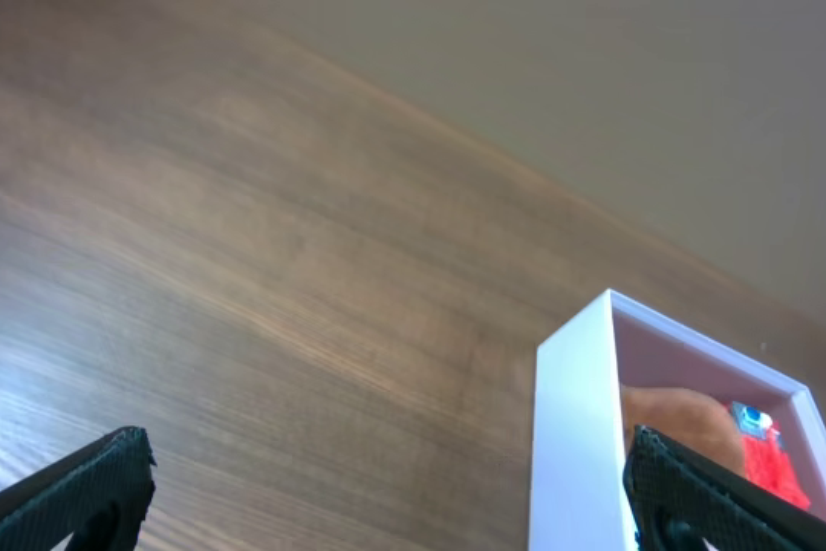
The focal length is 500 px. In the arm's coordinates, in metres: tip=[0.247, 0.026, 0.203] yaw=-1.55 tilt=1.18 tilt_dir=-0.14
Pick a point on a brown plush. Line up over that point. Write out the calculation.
Brown plush: pixel (681, 412)
Spot straight below the gripper: below the picture
Offset right in the picture: about 0.273 m
Offset up in the picture: about 0.113 m
Picture right, in the arm's axes = (cos(yaw), sin(yaw)) = (cos(-1.55), sin(-1.55)) = (0.021, -1.000)
Picture up, in the arm's axes = (-sin(yaw), cos(yaw)) = (1.000, 0.021)
Move = offset right * picture right + offset up * picture up = 0.273 * (0.021, -1.000) + 0.113 * (1.000, 0.021) = (0.119, -0.271) m
Goal = tip + move = (0.247, 0.026) + (0.119, -0.271) = (0.366, -0.245) m
Length of the move = sqrt(0.119^2 + (-0.271)^2) = 0.296 m
Lined up to begin with (within 0.02 m)? 0.296 >= 0.02, so no
